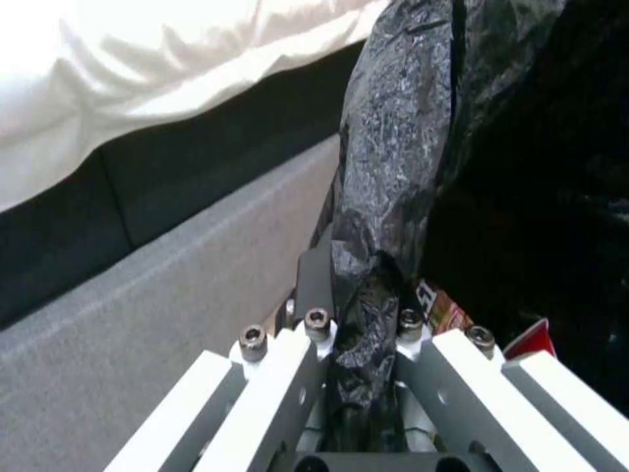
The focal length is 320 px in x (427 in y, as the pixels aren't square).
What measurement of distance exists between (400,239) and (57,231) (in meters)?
0.363

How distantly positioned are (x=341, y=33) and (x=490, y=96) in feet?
1.387

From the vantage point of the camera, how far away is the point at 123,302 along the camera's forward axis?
0.361 metres

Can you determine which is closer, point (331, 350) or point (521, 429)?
point (521, 429)

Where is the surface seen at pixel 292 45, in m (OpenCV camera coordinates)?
(-0.030, -0.194, 0.428)

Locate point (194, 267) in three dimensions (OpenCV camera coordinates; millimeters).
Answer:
(-157, 26, 419)

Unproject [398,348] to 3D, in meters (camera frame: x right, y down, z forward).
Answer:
(0.025, 0.025, 0.098)

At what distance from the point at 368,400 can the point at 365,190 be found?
47 millimetres

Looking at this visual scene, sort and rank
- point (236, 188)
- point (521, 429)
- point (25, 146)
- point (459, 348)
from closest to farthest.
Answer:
point (521, 429) → point (459, 348) → point (25, 146) → point (236, 188)

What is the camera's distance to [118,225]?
366 mm

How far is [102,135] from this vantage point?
30.6 cm

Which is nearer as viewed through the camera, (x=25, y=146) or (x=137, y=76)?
(x=25, y=146)

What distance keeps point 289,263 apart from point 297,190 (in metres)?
0.098

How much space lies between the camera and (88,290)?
0.347 meters

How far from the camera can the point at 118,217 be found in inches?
14.35

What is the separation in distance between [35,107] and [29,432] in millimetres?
246

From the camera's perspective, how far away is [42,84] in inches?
9.51

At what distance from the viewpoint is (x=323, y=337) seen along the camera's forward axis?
96 mm

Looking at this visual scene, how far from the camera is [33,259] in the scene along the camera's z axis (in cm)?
31.0

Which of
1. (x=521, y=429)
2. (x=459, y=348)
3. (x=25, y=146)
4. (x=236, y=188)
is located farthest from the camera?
(x=236, y=188)

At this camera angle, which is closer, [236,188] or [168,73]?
[168,73]

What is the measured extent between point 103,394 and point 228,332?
164 millimetres

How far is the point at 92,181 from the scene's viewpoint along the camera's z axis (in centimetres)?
33.9
